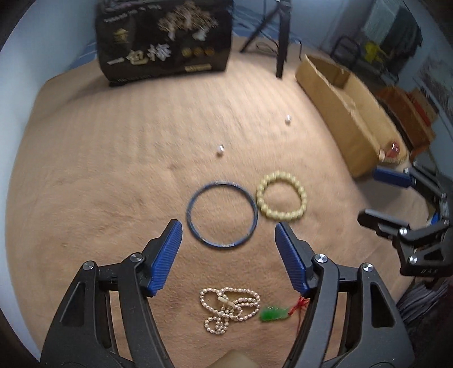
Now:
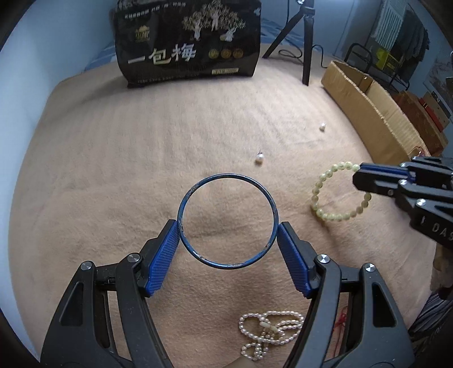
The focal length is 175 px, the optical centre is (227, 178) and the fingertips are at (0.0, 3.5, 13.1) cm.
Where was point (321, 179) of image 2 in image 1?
[279, 169]
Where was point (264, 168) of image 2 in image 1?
[224, 159]
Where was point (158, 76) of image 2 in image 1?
[135, 74]
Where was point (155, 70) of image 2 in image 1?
[133, 70]
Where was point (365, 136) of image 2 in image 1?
[334, 128]
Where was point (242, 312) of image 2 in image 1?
[202, 286]
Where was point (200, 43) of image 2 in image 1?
[175, 43]
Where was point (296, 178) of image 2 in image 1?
[254, 168]
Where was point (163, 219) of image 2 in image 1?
[136, 205]
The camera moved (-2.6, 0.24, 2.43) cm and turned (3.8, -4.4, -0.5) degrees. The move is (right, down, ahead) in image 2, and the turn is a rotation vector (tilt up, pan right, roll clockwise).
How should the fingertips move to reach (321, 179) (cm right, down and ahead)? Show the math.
Same point in image 1: (279, 169)
Lens distortion: too large to triangulate
Estimated depth ≈ 15.2 cm
Right of the camera ≈ 9.2 cm
Down from the camera ≈ 0.0 cm
Offset = (right, down, depth) − fingertips = (9.2, 0.0, 15.2) − (0.0, 3.5, 13.1) = (9.2, -3.5, 2.1) cm
If I closed now, would that point be between the fingertips? no
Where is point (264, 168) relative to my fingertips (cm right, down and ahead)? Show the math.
Same point in image 1: (224, 159)
Lens distortion: small
With the camera's turn undone = (224, 159) rotated by (-3.8, 4.4, 0.5) degrees = (238, 171)
Disparity in x = 238 − 264 = -26 px
Pixels from centre = 238 − 227 = 11 px
Depth = (focal length × move right − pixels from centre × move ahead) ÷ disparity = (175 × (-2.6) − 11 × 2.43) ÷ (-26) = (-455 − 26.73) ÷ (-26) = -481.73 ÷ (-26) = 18.5 cm
Right of the camera = (x − centre x) × depth ÷ focal length = (264 − 227) × 18.5 ÷ 175 = 3.9 cm
Down from the camera = (y − centre y) × depth ÷ focal length = (168 − 178) × 18.5 ÷ 175 = -1.1 cm
Offset = (right, down, depth) − fingertips = (3.9, -1.1, 18.5) − (0.0, 3.5, 13.1) = (3.9, -4.6, 5.4) cm
If I closed now, would that point be between the fingertips? no
